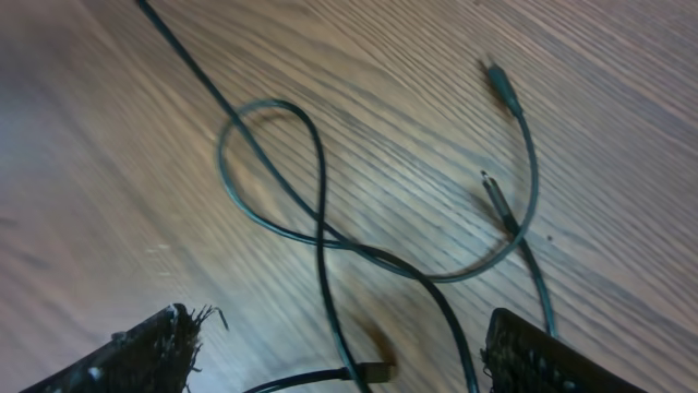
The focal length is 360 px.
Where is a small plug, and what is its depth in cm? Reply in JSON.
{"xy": [497, 76], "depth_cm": 23.8}
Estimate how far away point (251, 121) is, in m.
0.265
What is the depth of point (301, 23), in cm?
27.1
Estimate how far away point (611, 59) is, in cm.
23.2
